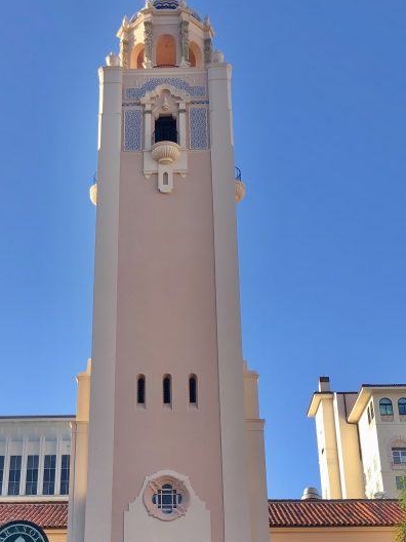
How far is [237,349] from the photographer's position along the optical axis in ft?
98.2

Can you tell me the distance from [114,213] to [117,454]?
9.32 metres

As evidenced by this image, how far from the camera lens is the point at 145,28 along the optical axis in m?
37.6

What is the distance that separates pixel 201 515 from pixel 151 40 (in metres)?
20.7

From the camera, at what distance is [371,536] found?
36950 millimetres

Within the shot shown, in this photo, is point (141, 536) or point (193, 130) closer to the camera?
point (141, 536)

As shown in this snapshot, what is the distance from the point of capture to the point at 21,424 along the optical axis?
6754 cm

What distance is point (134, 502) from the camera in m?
27.2

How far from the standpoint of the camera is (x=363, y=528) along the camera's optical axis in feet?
121

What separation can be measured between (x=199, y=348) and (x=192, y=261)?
3.47 m

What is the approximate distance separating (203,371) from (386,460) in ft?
109

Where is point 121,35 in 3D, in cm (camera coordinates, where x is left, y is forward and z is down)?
(363, 3840, -1029)

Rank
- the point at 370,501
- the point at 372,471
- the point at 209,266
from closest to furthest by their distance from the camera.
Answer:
the point at 209,266 < the point at 370,501 < the point at 372,471

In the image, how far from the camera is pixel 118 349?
3002 centimetres

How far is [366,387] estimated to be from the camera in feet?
202

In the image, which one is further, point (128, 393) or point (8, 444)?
point (8, 444)

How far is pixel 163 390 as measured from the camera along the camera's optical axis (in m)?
29.5

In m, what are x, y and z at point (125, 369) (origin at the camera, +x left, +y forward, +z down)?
(2.73, 29.65, 3.45)

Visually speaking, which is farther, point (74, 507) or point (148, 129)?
point (148, 129)

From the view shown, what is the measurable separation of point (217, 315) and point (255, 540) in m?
8.05

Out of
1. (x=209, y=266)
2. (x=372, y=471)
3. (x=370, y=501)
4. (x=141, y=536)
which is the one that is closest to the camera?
(x=141, y=536)

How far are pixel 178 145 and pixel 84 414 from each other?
36.8ft

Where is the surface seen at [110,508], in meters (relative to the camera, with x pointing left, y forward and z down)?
(3.02, 27.02, 7.75)
